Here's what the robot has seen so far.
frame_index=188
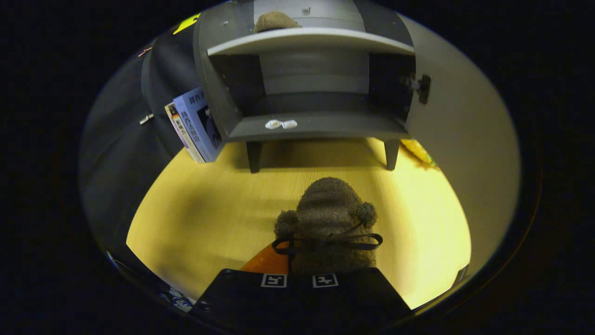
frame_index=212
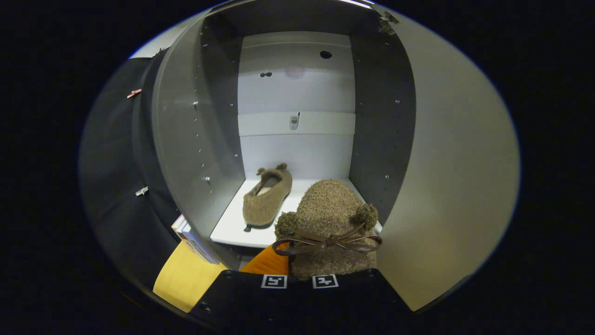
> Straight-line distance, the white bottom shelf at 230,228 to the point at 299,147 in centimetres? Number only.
30.2
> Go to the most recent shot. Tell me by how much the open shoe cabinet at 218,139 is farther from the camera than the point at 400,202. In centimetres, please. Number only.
9.7
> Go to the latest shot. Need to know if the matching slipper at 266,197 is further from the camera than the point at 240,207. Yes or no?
no
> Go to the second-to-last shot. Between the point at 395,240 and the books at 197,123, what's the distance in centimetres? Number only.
52.7
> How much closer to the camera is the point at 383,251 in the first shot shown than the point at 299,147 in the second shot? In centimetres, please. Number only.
24.5
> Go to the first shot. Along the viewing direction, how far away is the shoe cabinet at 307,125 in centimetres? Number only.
23.6
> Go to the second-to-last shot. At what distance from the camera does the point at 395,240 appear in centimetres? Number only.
19.6
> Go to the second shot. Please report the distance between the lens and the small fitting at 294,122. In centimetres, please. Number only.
39.4
